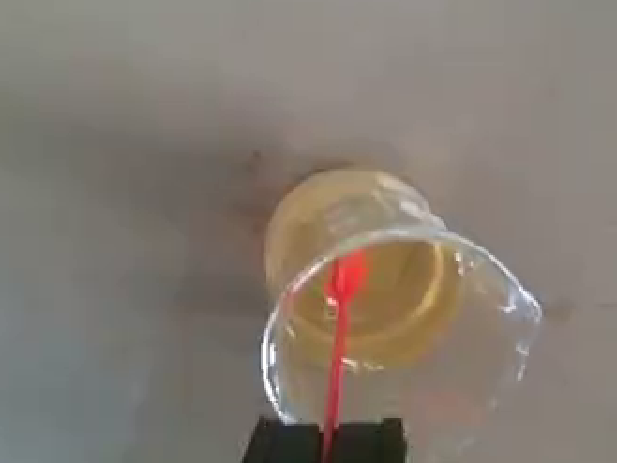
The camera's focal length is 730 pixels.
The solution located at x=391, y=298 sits 28.3 cm from the camera.
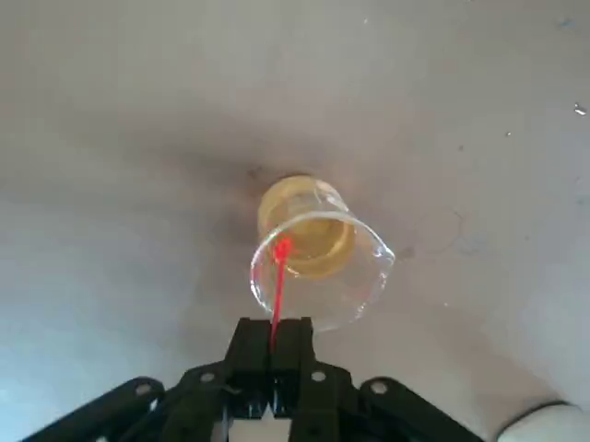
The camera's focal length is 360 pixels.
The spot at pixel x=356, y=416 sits 9.3 cm from the camera.
